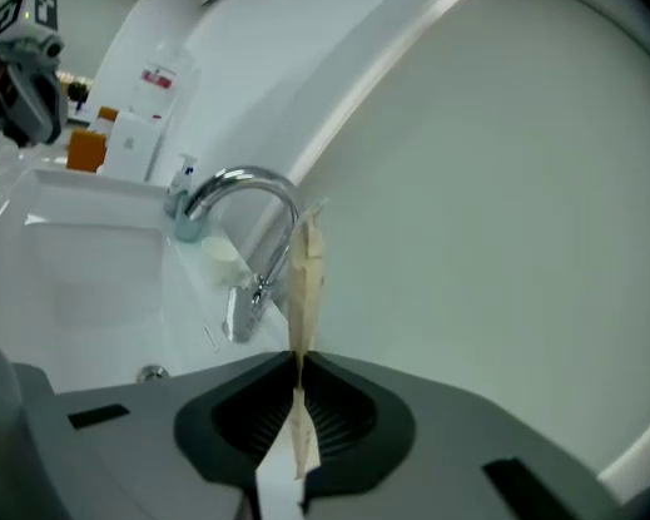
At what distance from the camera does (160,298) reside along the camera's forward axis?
0.337m

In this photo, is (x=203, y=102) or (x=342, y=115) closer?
(x=342, y=115)

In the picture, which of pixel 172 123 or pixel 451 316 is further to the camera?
pixel 172 123

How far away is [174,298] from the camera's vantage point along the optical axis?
32.8cm

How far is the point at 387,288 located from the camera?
430 millimetres

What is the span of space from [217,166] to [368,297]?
1.809 feet

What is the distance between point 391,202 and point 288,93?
13.69 inches

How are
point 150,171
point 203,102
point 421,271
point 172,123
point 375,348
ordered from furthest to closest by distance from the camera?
point 150,171
point 172,123
point 203,102
point 375,348
point 421,271

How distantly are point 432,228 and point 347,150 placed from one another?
0.946 feet

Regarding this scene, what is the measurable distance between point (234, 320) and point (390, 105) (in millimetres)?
590

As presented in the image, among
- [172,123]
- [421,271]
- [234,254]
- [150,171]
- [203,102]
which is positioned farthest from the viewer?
[150,171]

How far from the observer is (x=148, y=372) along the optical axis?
0.233 metres

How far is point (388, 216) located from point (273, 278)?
0.298m

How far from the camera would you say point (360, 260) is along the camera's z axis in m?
0.457

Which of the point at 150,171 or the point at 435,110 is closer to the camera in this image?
the point at 435,110

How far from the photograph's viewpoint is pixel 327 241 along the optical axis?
1.617ft

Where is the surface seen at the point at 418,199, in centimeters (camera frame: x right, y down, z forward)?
(21.0, -13.2, 39.4)

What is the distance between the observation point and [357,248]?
45.9cm

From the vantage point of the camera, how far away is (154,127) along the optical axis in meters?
0.695

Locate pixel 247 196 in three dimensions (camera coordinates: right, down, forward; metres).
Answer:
(-0.203, -0.171, 0.458)

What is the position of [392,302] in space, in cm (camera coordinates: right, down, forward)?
(15.7, 9.8, 42.5)

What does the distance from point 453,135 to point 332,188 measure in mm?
321

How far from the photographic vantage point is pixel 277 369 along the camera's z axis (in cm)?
8.6
